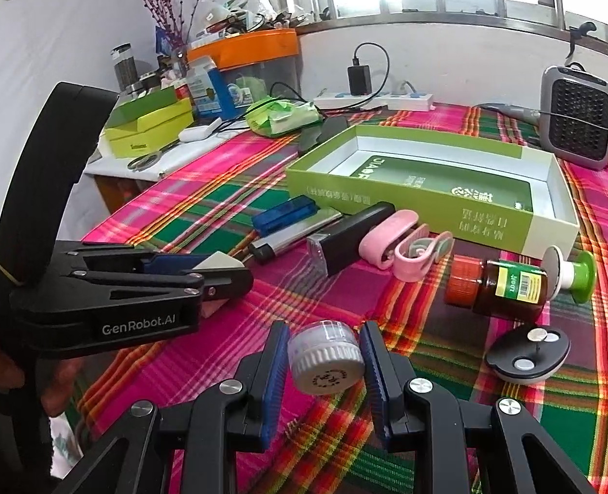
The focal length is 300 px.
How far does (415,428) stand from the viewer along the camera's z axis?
63 millimetres

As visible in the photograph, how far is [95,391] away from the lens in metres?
0.142

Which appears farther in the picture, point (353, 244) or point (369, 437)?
point (353, 244)

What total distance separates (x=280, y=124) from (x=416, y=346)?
0.400 meters

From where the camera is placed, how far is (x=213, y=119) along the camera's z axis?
63.2 centimetres

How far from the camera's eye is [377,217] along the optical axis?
0.196m

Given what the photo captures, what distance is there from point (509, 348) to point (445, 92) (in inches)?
24.97

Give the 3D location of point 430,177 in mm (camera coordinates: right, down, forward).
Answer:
(125, -70, 272)

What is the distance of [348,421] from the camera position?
0.115 metres

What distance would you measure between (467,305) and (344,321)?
0.069m

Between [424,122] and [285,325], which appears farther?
[424,122]

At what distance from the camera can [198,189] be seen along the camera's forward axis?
35.7 cm

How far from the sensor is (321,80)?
2.350 feet

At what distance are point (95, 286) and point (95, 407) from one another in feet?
0.327

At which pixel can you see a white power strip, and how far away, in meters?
(375, 100), 0.537 meters

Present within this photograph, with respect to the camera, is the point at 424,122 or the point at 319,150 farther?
the point at 424,122

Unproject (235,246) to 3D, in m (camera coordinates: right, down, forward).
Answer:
(-0.056, 0.000, 0.240)

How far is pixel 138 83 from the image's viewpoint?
81.0 cm
